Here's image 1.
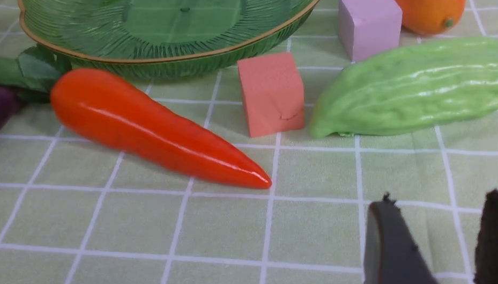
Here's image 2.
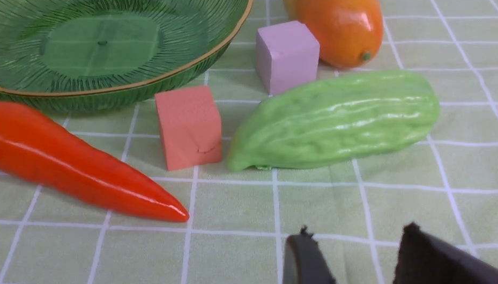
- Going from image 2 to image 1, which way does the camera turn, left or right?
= left
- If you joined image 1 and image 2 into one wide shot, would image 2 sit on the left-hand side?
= no
